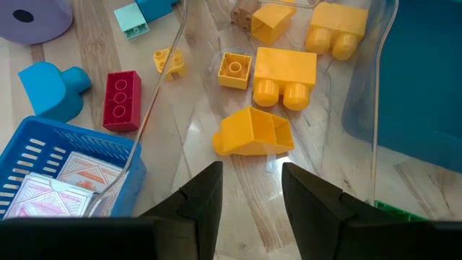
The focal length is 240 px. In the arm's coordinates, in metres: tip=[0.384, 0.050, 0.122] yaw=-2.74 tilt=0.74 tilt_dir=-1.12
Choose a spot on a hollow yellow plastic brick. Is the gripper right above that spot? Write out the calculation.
Hollow yellow plastic brick: pixel (255, 133)
Spot straight below the gripper: (247, 200)
Error right in the image: about 0.007 m
Error up in the image: about 0.049 m
Image right, in the arm's axes = (cos(yaw), sin(yaw)) = (cos(-2.74), sin(-2.74)) = (-0.920, -0.391)
Image up, in the arm's axes = (-sin(yaw), cos(yaw)) = (0.391, -0.920)
Move = error right * image right + error up * image up = 0.007 * (-0.920, -0.391) + 0.049 * (0.391, -0.920) = (0.013, -0.048) m
Target = tip + move = (0.384, 0.050) + (0.013, -0.048) = (0.397, 0.002) m
Length of the move = sqrt(0.013^2 + (-0.048)^2) = 0.050 m
Lined up (within 0.02 m)? 0.050 >= 0.02, so no
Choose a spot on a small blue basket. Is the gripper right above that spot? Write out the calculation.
Small blue basket: pixel (45, 139)
Spot straight below the gripper: (247, 200)
Error right in the image: about -0.192 m
Error up in the image: about 0.052 m
Image right, in the arm's axes = (cos(yaw), sin(yaw)) = (cos(-2.74), sin(-2.74)) = (-0.920, -0.391)
Image up, in the arm's axes = (-sin(yaw), cos(yaw)) = (0.391, -0.920)
Move = error right * image right + error up * image up = -0.192 * (-0.920, -0.391) + 0.052 * (0.391, -0.920) = (0.197, 0.027) m
Target = tip + move = (0.384, 0.050) + (0.197, 0.027) = (0.581, 0.077) m
Length of the move = sqrt(0.197^2 + 0.027^2) = 0.199 m
Lined up (within 0.02 m)? 0.199 >= 0.02, so no
